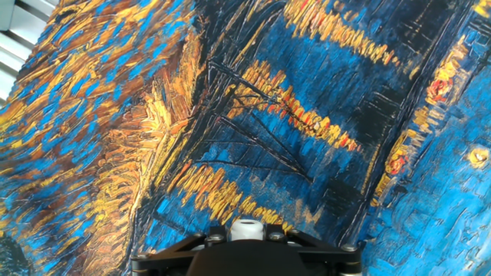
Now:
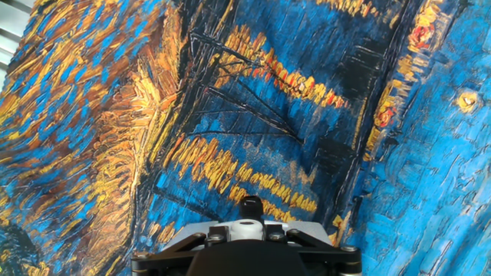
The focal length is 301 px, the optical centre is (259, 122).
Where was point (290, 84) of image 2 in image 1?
[305, 122]
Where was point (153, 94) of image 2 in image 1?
[165, 117]
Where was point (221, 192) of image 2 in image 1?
[222, 223]
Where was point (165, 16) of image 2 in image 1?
[185, 41]
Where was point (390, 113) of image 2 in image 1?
[402, 162]
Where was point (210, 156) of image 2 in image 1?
[215, 185]
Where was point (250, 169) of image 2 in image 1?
[254, 203]
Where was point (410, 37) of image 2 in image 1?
[428, 89]
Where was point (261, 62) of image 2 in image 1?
[278, 99]
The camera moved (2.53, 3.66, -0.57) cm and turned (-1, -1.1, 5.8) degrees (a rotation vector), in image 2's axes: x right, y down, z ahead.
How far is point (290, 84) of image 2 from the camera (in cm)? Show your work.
Match in image 1: (305, 122)
Lens distortion: small
With the camera's turn undone = (305, 122) rotated by (1, 1.1, -5.8) degrees = (310, 112)
Parallax in y = 112 - 84 = 28 px
Pixels from centre = 112 - 122 = -10 px
Depth = (focal length × move down - pixels from centre × move ahead) / parallax = (301 × 3.66 - (-10) × (-0.57)) / 28 = (1101.66 - 5.7) / 28 = 1095.96 / 28 = 39.1 cm
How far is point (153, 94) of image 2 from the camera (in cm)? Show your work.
Match in image 1: (165, 117)
Lens distortion: small
With the camera's turn undone = (165, 117) rotated by (1, 1.1, -5.8) degrees = (171, 121)
Parallax in y = 121 - 94 = 27 px
Pixels from centre = 121 - 122 = -1 px
Depth = (focal length × move down - pixels from centre × move ahead) / parallax = (301 × 3.66 - (-1) × (-0.57)) / 27 = (1101.66 - 0.57) / 27 = 1101.09 / 27 = 40.8 cm
